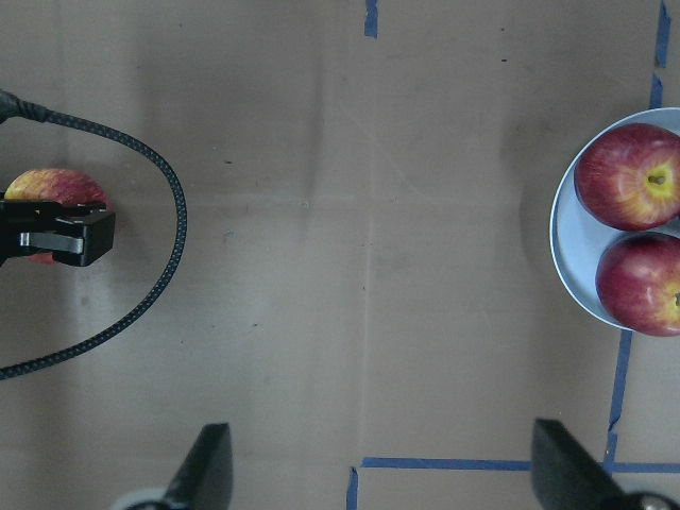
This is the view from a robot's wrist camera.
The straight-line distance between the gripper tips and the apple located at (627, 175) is 28.4cm.
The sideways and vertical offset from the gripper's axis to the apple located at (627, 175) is 18.5cm right and 9.4cm up.
